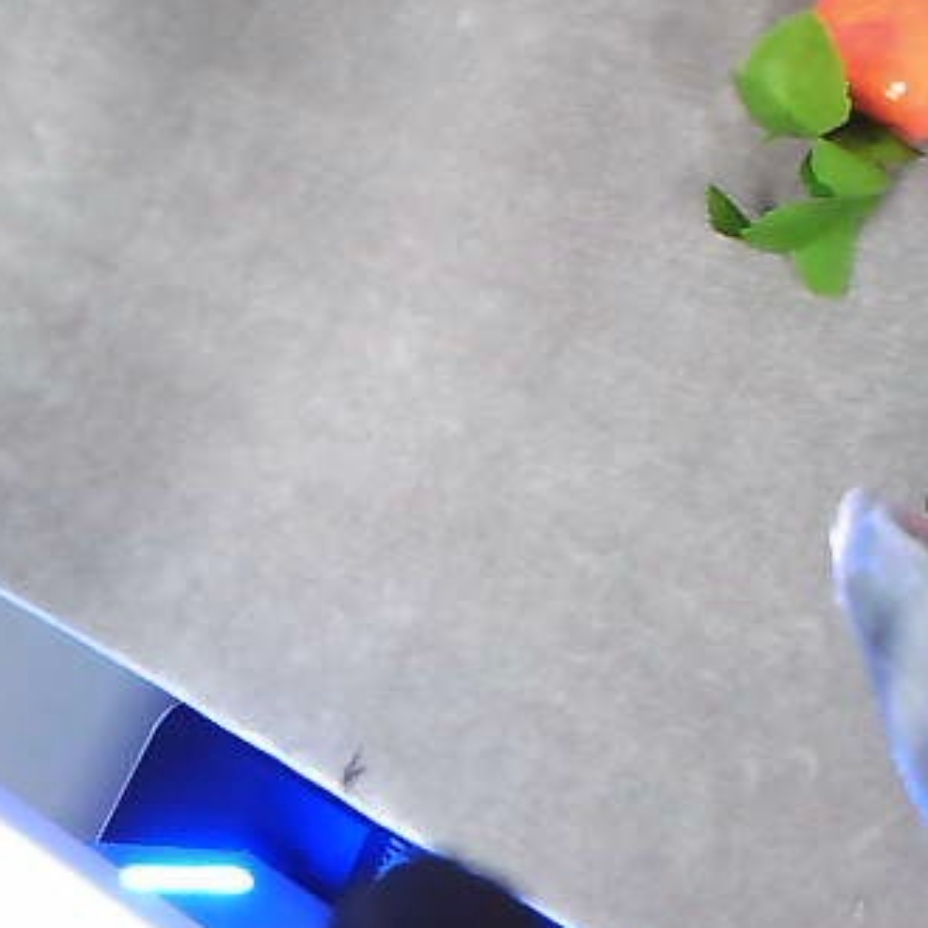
> Along the approach direction, how far must the gripper still advance to reach the carrot at 901,1?
[A] 0.423 metres
[B] 0.206 metres
[B] 0.206 metres
> Does the end effector need a leftward or rightward shift to align with the carrot at 901,1?
[A] left
[B] right
[B] right
> Homework: given the wrist camera view, must the robot's hand move up or down to point directly at the carrot at 901,1?
[A] up
[B] down
[A] up
